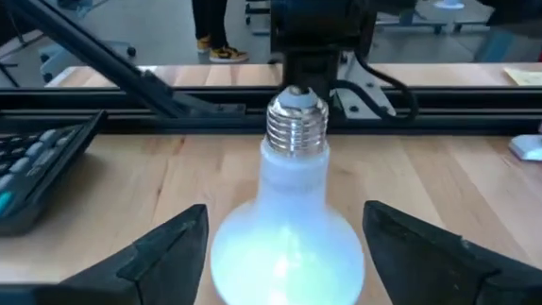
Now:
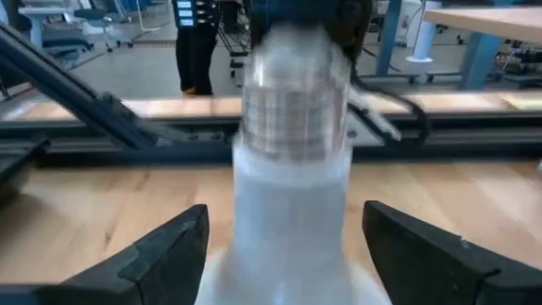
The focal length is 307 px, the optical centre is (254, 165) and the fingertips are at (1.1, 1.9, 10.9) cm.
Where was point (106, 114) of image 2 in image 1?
[149, 89]
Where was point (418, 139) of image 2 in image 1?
[409, 116]
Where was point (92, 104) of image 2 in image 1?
[137, 81]
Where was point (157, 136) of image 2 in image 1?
[189, 107]
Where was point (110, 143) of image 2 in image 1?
[149, 110]
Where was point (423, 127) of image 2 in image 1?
[412, 107]
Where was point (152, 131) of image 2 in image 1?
[186, 103]
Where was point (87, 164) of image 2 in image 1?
[134, 128]
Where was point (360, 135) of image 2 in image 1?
[361, 110]
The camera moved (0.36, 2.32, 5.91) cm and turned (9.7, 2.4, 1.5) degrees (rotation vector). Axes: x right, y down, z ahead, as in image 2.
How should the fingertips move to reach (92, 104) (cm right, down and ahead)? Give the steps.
In image 1: (137, 81)
Lens distortion: small
Without the rotation = (137, 81) rotated by (-9.7, -2.4, -1.5) degrees = (124, 137)
Disparity in y = 137 - 104 = 33 px
Pixels from centre = 137 - 165 = -28 px
Depth = (focal length · move down - pixels from centre · move ahead) / disparity = (307 · 2.32 - (-28) · 5.91) / 33 = (712.24 - (-165.48)) / 33 = 877.72 / 33 = 26.6 cm
Right of the camera ≈ -14.2 cm
Down from the camera ≈ -5.4 cm
From the fingertips = (right, down, depth) - fingertips = (-14.2, -5.4, 26.6) - (1.1, 1.9, 10.9) = (-15.3, -7.3, 15.7) cm
Between the fingers? no
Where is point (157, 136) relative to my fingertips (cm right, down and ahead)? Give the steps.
In image 1: (189, 107)
Lens distortion: small
Without the rotation = (189, 107) rotated by (-9.7, -2.4, -1.5) degrees = (176, 161)
Disparity in y = 161 - 136 = 25 px
Pixels from centre = 161 - 165 = -4 px
Depth = (focal length · move down - pixels from centre · move ahead) / disparity = (307 · 2.32 - (-4) · 5.91) / 25 = (712.24 - (-23.64)) / 25 = 735.88 / 25 = 29.4 cm
Right of the camera = (x - centre x) · depth / focal length = (157 - 254) · 29.4 / 307 = -9.3 cm
Down from the camera = (y - centre y) · depth / focal length = (136 - 165) · 29.4 / 307 = -2.8 cm
From the fingertips = (right, down, depth) - fingertips = (-9.3, -2.8, 29.4) - (1.1, 1.9, 10.9) = (-10.4, -4.7, 18.5) cm
Between the fingers? no
